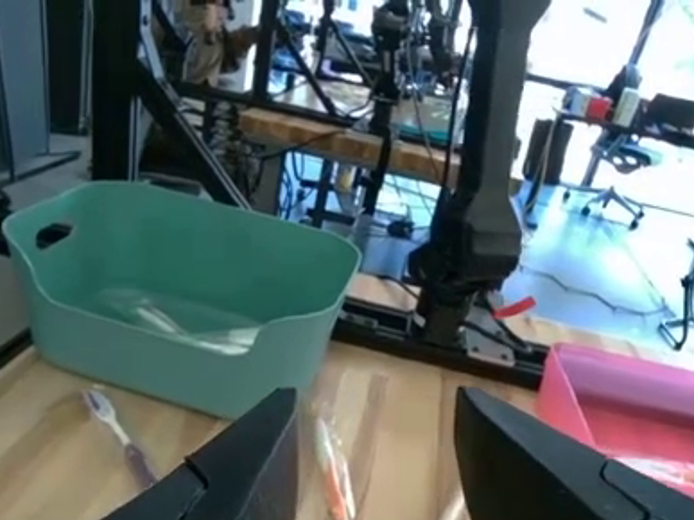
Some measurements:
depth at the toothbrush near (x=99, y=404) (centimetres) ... 45.4
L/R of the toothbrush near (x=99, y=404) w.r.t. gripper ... left
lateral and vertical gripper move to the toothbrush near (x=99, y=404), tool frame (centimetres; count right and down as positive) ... [-19.4, 16.8]
